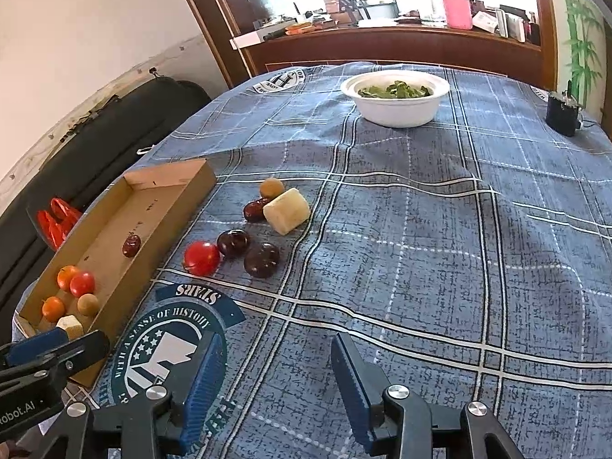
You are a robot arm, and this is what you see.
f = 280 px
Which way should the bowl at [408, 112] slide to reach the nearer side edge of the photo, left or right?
Right
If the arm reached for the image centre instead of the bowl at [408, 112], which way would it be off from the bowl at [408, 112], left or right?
Left
